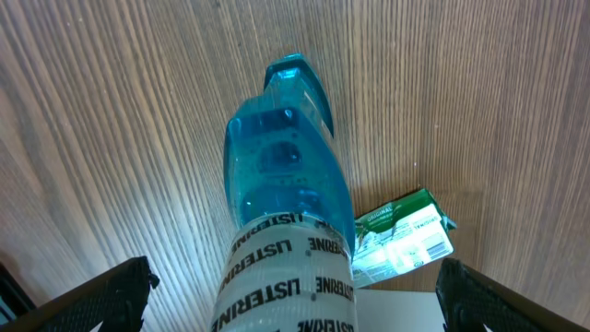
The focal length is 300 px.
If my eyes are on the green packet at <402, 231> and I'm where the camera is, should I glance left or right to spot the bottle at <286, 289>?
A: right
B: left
B: left
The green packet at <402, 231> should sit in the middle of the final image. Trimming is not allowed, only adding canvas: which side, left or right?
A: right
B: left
A: right
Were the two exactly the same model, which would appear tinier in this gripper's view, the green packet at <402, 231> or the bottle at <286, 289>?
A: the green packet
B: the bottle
A: the green packet
